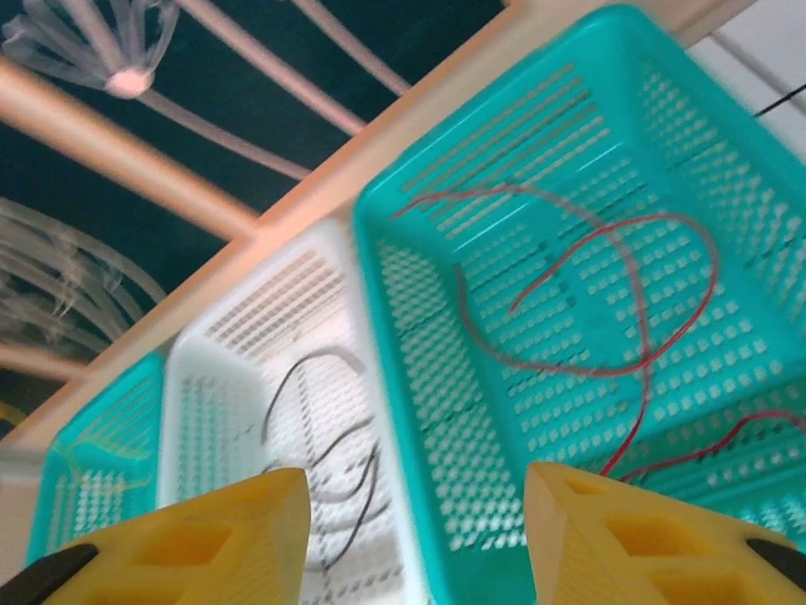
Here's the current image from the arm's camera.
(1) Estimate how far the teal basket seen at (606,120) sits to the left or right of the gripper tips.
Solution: Relative to the jaws, the side-to-side position of the teal basket seen at (606,120) is 16.3 centimetres right.
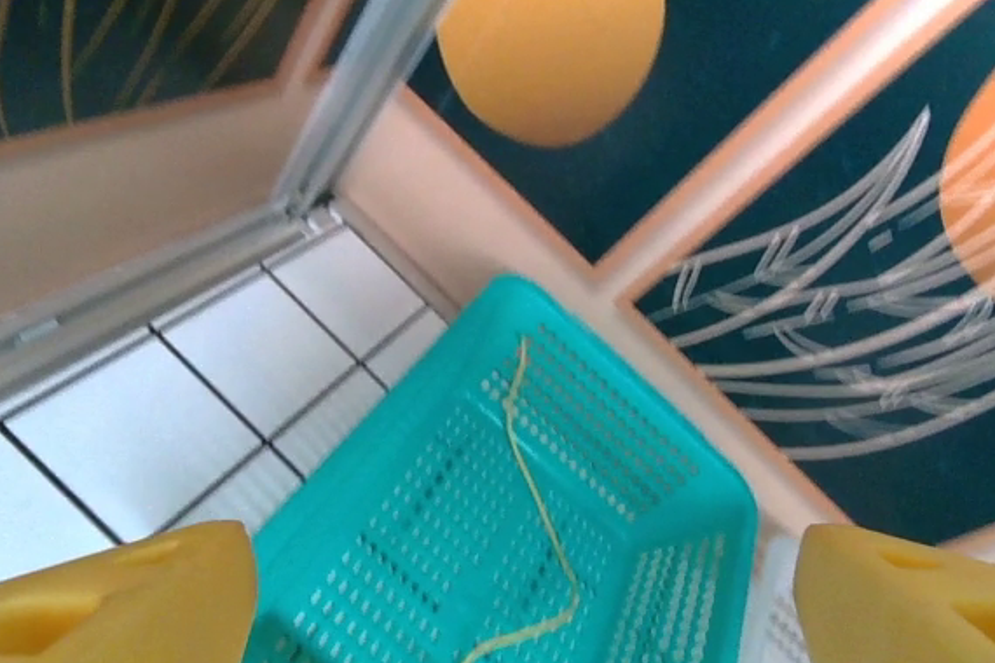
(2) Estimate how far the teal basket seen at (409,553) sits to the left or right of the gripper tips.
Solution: Relative to the jaws, the side-to-side position of the teal basket seen at (409,553) is 7.0 centimetres left.
